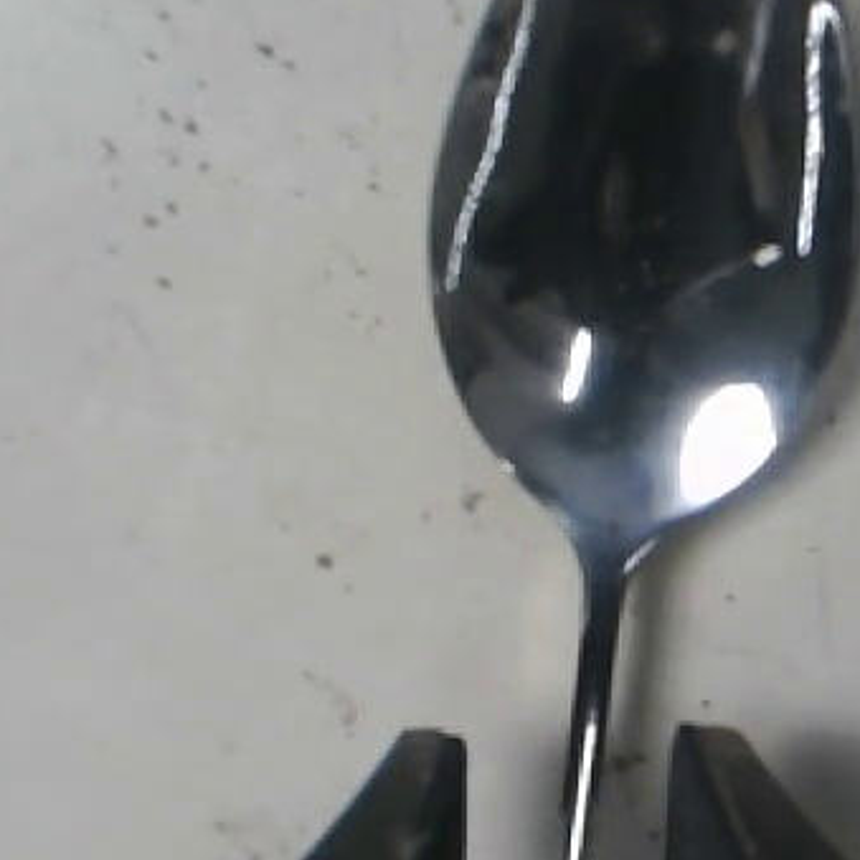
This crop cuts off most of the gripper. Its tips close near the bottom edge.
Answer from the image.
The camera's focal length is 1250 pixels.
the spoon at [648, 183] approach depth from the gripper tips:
0.8 centimetres
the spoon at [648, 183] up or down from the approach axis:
up
